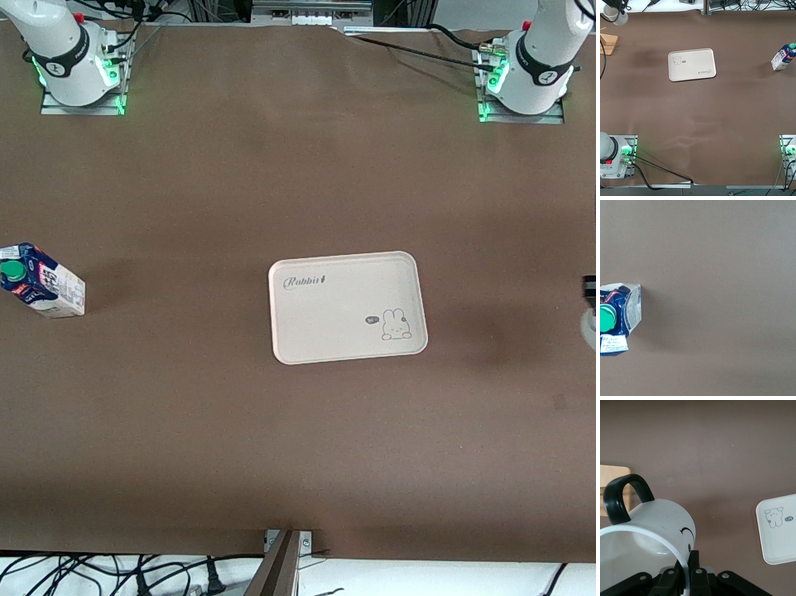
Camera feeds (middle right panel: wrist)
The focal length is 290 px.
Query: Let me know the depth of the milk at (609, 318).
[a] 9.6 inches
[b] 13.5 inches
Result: b
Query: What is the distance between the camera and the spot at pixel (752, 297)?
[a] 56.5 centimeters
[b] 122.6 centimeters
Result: a
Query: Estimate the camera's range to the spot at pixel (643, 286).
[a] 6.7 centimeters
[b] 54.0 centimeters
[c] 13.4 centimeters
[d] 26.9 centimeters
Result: b
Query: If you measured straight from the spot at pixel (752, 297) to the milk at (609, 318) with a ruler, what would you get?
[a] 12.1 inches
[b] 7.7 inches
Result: a
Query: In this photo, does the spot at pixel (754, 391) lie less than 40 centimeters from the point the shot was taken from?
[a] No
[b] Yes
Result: a
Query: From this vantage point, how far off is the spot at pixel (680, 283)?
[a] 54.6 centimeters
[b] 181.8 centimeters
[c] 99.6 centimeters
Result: a
